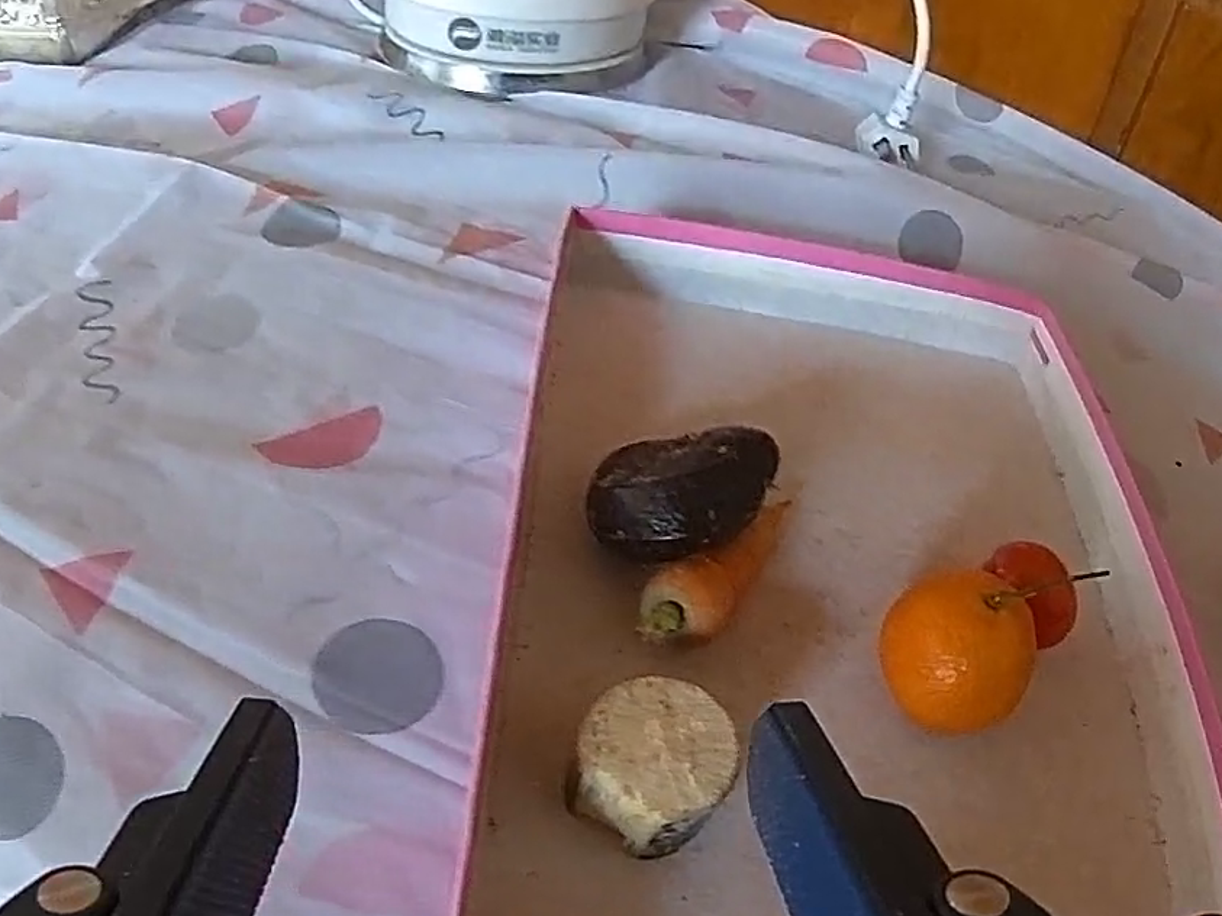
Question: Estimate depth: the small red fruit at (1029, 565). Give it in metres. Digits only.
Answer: 0.210

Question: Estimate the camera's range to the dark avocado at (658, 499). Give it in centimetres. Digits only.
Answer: 20.5

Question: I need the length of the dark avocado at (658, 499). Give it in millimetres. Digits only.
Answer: 46

